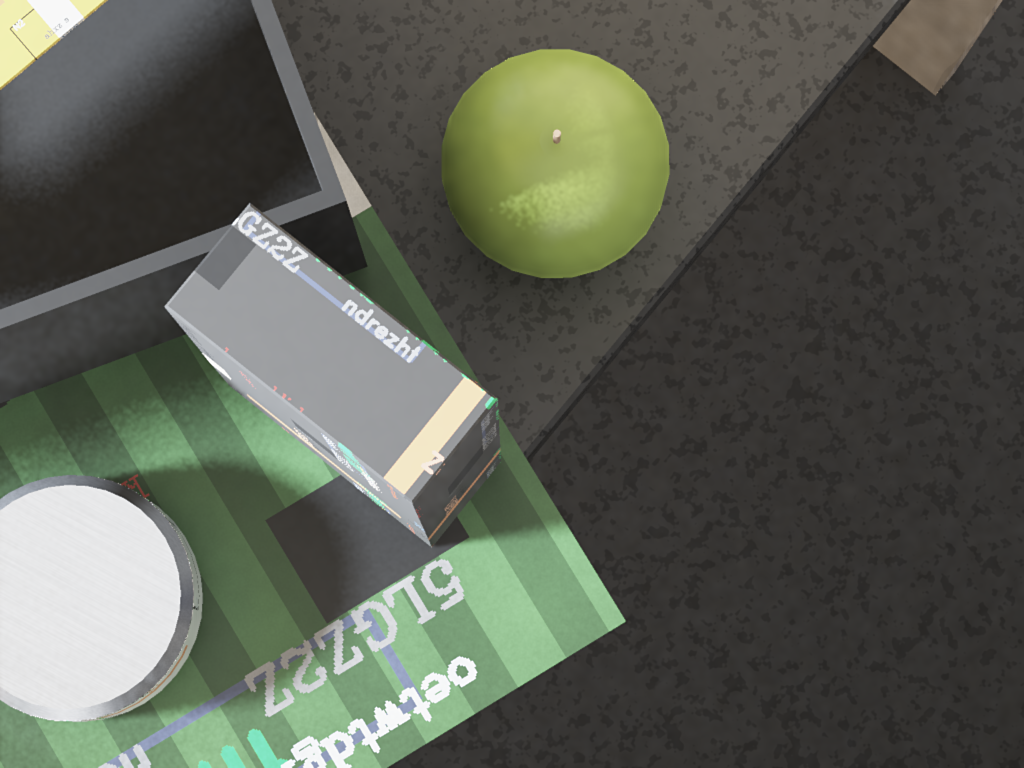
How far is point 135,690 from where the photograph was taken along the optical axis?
35.64 inches

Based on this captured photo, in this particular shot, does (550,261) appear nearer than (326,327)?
No

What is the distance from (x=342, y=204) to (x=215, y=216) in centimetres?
12.7

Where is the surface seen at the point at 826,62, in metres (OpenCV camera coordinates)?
(0.116, -0.118, 0.969)

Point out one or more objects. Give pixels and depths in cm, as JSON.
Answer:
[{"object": "can", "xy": [91, 599], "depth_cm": 90.8}]

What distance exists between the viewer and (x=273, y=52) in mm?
846

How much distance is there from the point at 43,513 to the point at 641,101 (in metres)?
0.251

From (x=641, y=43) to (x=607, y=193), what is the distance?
0.324 ft

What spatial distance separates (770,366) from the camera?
5.404ft

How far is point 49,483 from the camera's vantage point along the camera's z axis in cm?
91.5

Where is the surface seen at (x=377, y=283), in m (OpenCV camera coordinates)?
(-0.049, -0.037, 0.958)

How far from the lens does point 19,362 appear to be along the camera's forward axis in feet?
2.938

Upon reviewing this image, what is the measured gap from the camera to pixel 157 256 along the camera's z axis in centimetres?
83.8

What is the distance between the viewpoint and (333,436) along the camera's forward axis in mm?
770

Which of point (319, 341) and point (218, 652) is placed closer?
point (319, 341)

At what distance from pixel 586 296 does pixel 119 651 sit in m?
0.210

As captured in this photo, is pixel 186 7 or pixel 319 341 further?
pixel 186 7

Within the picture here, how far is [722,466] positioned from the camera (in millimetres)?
1639
